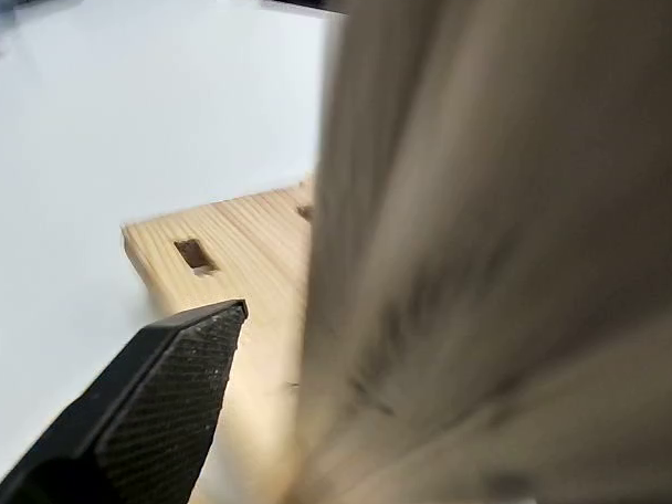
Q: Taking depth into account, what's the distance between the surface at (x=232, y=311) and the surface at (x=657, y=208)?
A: 96mm.
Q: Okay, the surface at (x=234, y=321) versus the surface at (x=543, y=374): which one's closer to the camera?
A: The surface at (x=543, y=374).
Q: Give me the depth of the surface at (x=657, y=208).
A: 61mm.
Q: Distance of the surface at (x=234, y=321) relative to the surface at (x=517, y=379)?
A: 70mm.
